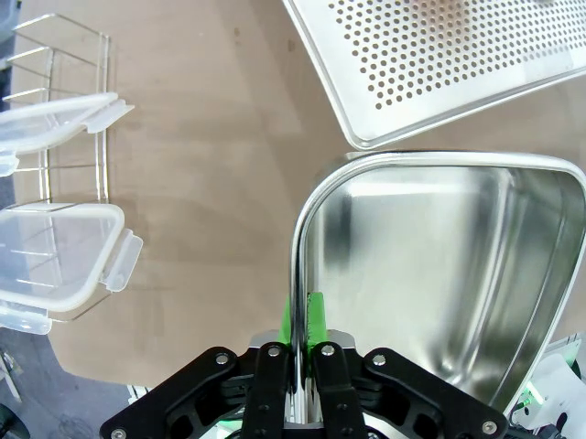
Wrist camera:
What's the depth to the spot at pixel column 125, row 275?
9.9 inches.

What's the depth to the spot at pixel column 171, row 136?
12.8 inches.

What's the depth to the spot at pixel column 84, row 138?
12.7 inches.

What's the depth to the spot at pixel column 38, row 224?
12.3 inches.

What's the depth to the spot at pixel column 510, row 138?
13.0 inches.

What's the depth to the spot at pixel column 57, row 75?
12.0 inches.

